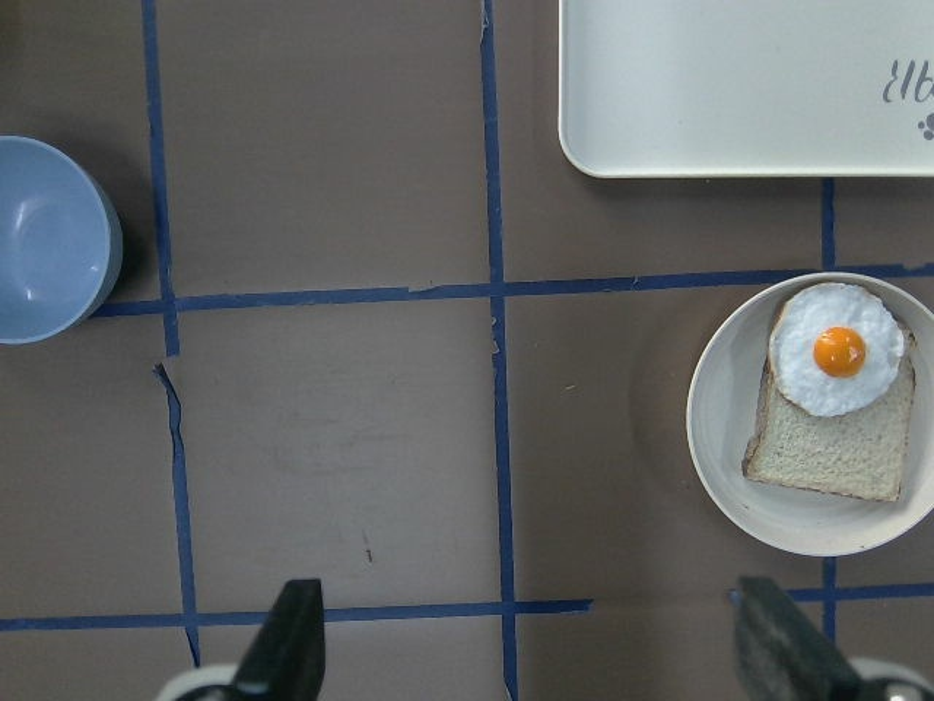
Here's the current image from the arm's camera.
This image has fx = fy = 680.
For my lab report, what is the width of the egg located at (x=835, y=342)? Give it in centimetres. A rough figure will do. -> 9cm
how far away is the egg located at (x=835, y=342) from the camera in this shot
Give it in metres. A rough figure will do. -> 0.46m
